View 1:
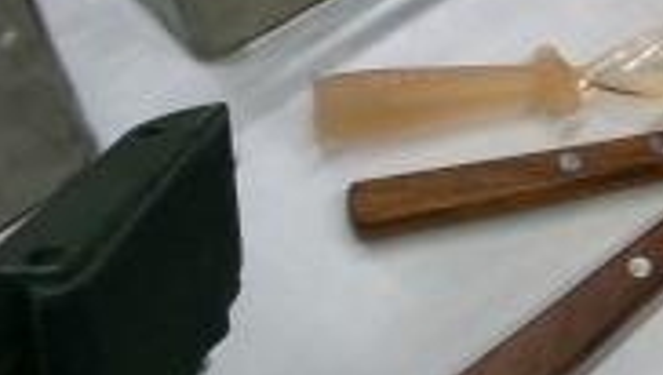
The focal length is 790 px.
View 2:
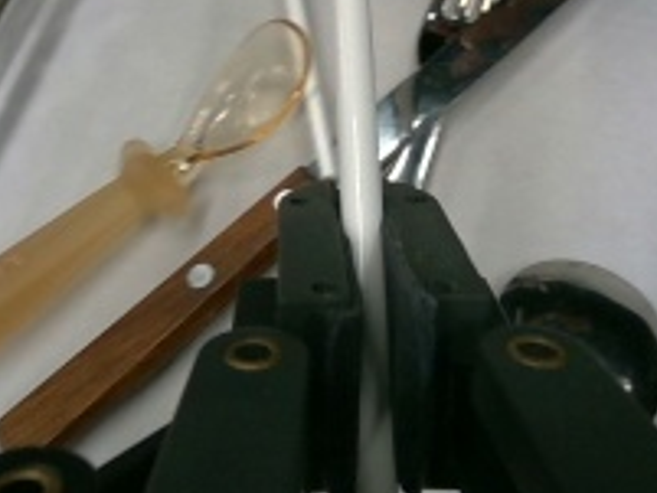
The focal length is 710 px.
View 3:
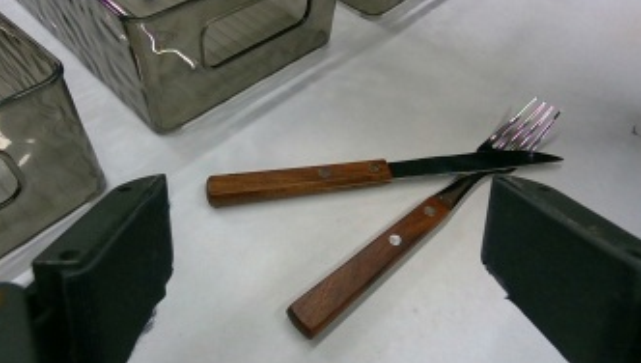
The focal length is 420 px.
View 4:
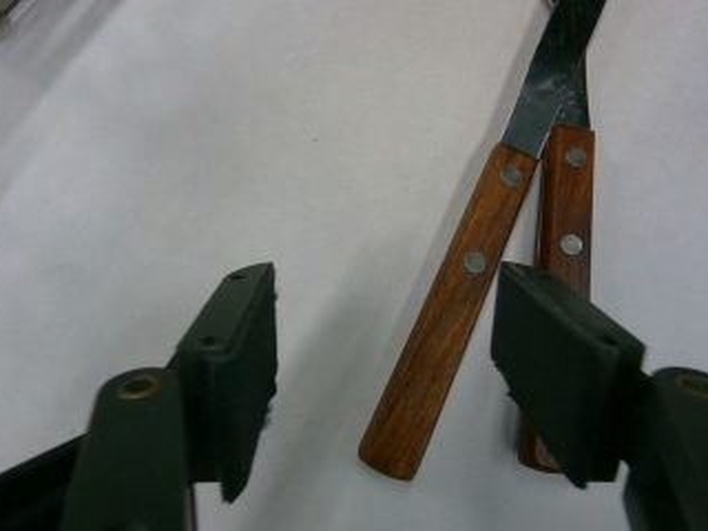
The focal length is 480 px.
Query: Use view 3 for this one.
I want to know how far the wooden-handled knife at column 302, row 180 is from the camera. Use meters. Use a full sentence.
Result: From where the picture was taken, the wooden-handled knife at column 302, row 180 is about 0.219m away.
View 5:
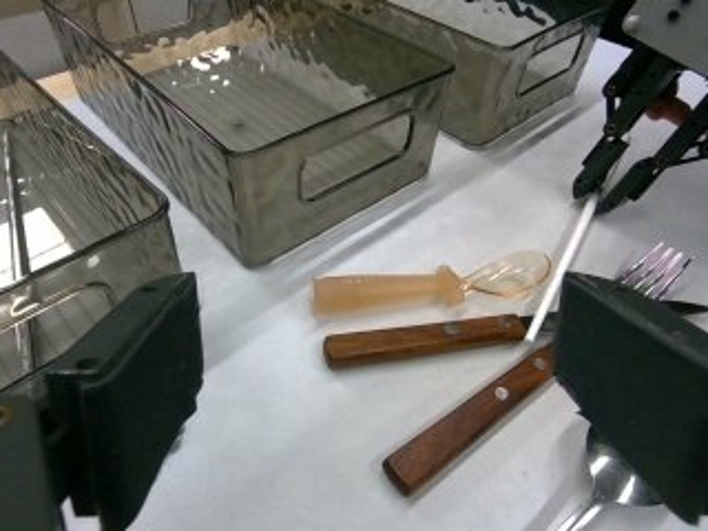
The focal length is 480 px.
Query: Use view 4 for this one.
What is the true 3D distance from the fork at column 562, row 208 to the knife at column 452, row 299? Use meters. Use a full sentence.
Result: The fork at column 562, row 208 and the knife at column 452, row 299 are 0.042m apart.
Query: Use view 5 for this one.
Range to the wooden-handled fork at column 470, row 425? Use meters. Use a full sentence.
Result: The wooden-handled fork at column 470, row 425 is at a depth of 0.201m.
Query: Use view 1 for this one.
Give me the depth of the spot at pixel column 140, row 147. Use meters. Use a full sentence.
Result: The spot at pixel column 140, row 147 appears at a camera distance of 0.089m.
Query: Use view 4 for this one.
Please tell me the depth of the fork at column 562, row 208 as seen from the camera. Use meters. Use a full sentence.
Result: The fork at column 562, row 208 lies at roughly 0.140m from the camera.
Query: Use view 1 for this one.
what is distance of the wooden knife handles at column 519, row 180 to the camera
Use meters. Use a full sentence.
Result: The distance between the lens and the wooden knife handles at column 519, row 180 is 0.211m.
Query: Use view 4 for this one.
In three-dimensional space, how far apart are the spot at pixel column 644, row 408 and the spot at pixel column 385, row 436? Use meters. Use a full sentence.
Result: The actual distance between the spot at pixel column 644, row 408 and the spot at pixel column 385, row 436 is close to 0.076m.
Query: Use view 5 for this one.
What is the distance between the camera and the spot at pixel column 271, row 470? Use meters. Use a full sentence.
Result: The distance between the lens and the spot at pixel column 271, row 470 is 0.192m.
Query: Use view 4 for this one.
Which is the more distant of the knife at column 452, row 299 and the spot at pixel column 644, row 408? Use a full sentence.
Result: When the knife at column 452, row 299 and the spot at pixel column 644, row 408 are compared by camera distance, the farther is the knife at column 452, row 299.
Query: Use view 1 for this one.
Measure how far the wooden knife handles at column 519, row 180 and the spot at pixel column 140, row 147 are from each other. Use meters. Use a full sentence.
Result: The spot at pixel column 140, row 147 lies at a distance from the wooden knife handles at column 519, row 180 of about 0.141m.
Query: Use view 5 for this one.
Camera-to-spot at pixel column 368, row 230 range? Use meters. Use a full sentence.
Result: The spot at pixel column 368, row 230 has a depth from the camera of 0.292m.
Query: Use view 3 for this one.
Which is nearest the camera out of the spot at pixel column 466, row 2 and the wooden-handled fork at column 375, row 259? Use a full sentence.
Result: Out of the spot at pixel column 466, row 2 and the wooden-handled fork at column 375, row 259, closest to the camera is the wooden-handled fork at column 375, row 259.
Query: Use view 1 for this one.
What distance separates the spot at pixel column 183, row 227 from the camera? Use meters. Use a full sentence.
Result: Relative to the camera, the spot at pixel column 183, row 227 sits at a depth of 0.087m.
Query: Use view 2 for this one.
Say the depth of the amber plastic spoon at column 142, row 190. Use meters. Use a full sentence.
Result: The amber plastic spoon at column 142, row 190 has a depth from the camera of 0.182m.
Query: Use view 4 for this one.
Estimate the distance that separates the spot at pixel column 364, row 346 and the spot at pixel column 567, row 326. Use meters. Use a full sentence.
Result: The Euclidean distance from the spot at pixel column 364, row 346 to the spot at pixel column 567, row 326 measures 0.071m.
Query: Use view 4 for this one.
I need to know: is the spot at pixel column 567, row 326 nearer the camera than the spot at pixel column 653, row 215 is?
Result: Yes.
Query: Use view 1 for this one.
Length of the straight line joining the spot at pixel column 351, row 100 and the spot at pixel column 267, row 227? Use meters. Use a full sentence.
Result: The Euclidean distance from the spot at pixel column 351, row 100 to the spot at pixel column 267, row 227 measures 0.042m.
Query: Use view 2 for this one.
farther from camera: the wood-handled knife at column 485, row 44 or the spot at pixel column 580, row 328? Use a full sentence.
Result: Of the wood-handled knife at column 485, row 44 and the spot at pixel column 580, row 328, the one with the larger depth is the wood-handled knife at column 485, row 44.
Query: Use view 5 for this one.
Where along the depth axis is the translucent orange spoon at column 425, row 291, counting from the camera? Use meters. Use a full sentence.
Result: From the lens, the translucent orange spoon at column 425, row 291 is about 0.252m away.
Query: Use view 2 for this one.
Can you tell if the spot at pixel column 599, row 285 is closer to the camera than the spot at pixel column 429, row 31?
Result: Yes.
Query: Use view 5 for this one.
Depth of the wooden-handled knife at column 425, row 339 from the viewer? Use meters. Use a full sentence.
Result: The wooden-handled knife at column 425, row 339 appears at a camera distance of 0.228m.
